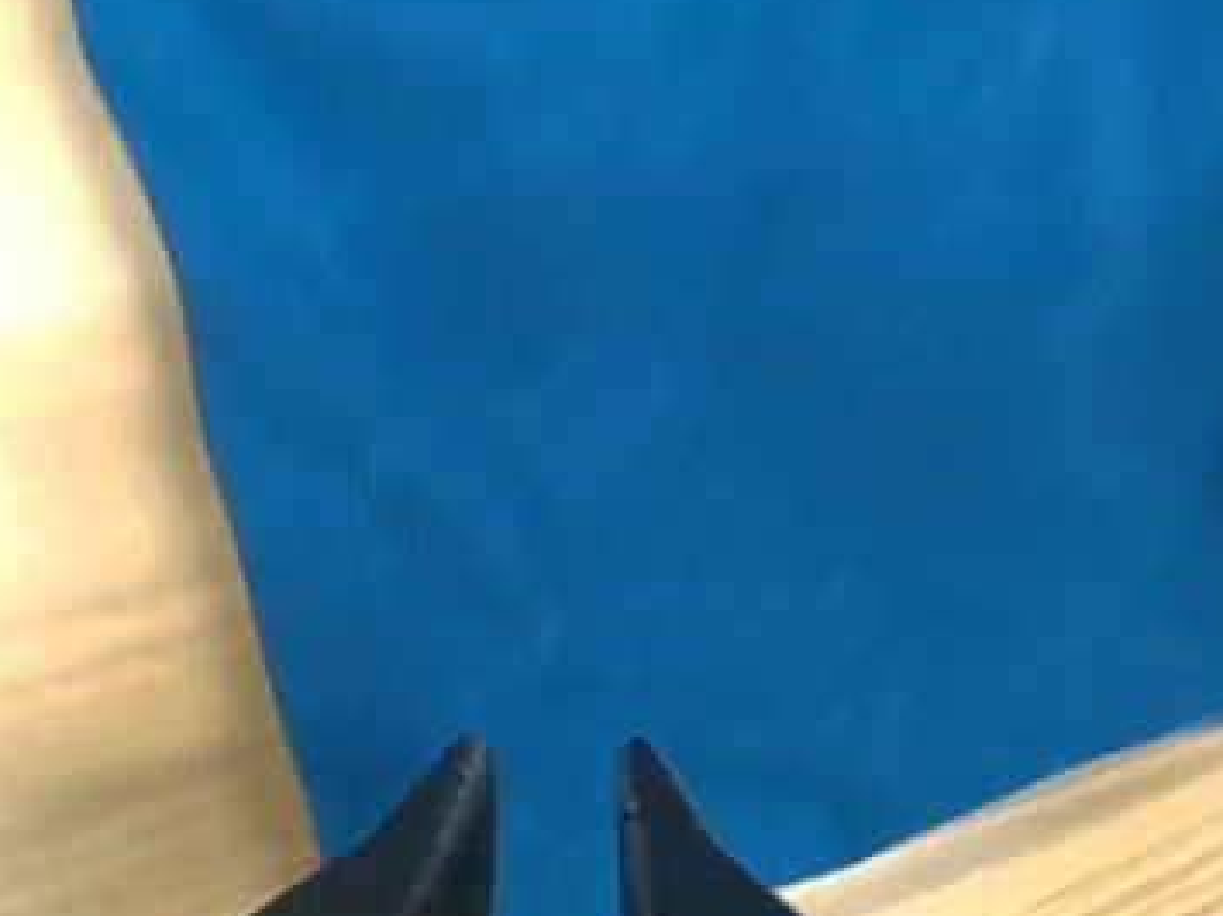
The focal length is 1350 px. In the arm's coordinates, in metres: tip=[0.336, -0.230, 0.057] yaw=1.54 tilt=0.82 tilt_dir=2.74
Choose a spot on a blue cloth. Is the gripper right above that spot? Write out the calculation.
Blue cloth: pixel (728, 187)
Where the gripper would land: (444, 695)
Offset right in the image ≈ 0.043 m
Offset up in the image ≈ 0.072 m
Image right, in the arm's axes = (cos(yaw), sin(yaw)) = (cos(1.54), sin(1.54)) = (0.031, 1.000)
Image up, in the arm's axes = (-sin(yaw), cos(yaw)) = (-1.000, 0.031)
Move = offset right × image right + offset up × image up = 0.043 × (0.031, 1.000) + 0.072 × (-1.000, 0.031) = (-0.071, 0.045) m
New position = tip + move = (0.336, -0.230) + (-0.071, 0.045) = (0.265, -0.185) m
Length of the move = √((-0.071)² + 0.045²) = 0.084 m
Lined up (within 0.02 m)? 0.084 ≥ 0.02, so no
